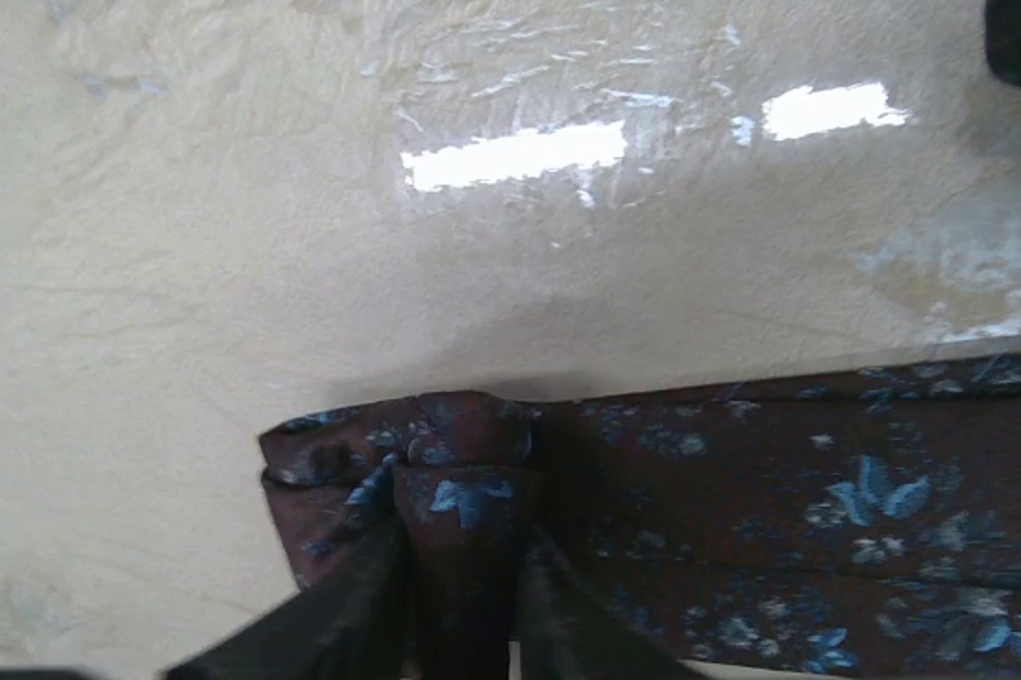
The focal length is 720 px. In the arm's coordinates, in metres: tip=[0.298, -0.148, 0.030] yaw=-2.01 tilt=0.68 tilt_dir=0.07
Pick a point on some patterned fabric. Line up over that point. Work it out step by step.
Patterned fabric: at (879, 520)
Where the gripper would land: (497, 504)
Gap right in the image ≈ 0.077 m
Gap up in the image ≈ 0.013 m, after correcting for the viewing angle (in raw pixels, the point is below the landing spot)
Image right, in the arm's axes = (cos(yaw), sin(yaw)) = (cos(-2.01), sin(-2.01)) = (-0.425, -0.905)
Image up, in the arm's axes = (-sin(yaw), cos(yaw)) = (0.905, -0.425)
Move = gap right * image right + gap up * image up = 0.077 * (-0.425, -0.905) + 0.013 * (0.905, -0.425) = (-0.021, -0.075) m
Target = tip + move = (0.298, -0.148) + (-0.021, -0.075) = (0.277, -0.223) m
Distance to move = sqrt((-0.021)^2 + (-0.075)^2) = 0.078 m
Already lined up (within 0.02 m)? 0.078 >= 0.02, so no
